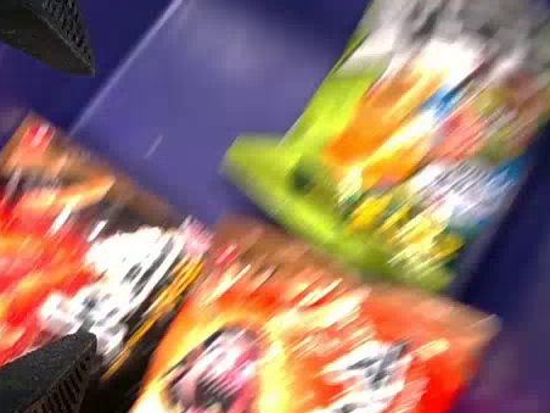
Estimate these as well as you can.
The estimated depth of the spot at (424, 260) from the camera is 0.279 metres.
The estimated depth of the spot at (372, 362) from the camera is 0.246 metres.
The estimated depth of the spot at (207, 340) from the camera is 0.260 metres.
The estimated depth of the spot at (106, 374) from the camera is 0.284 metres.
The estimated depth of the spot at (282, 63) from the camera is 0.359 metres.
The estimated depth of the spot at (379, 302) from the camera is 0.261 metres.
